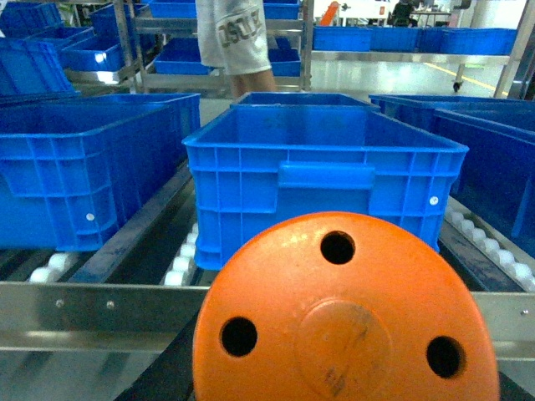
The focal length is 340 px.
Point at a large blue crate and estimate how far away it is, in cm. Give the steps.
Pixel: (268, 164)
Opposite edges: (195, 191), (460, 166)
Span in the image = √((460 − 195)² + (191 − 166)²) = 266 px
True span ≈ 30.1 cm
Depth = focal length × true span ÷ span in the image = 340 × 30.1 ÷ 266 = 38.5 cm
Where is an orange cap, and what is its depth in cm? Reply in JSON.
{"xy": [335, 307], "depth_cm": 6.9}
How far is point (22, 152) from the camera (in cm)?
40.6
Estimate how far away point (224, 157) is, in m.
0.370
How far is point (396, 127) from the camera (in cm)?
59.0
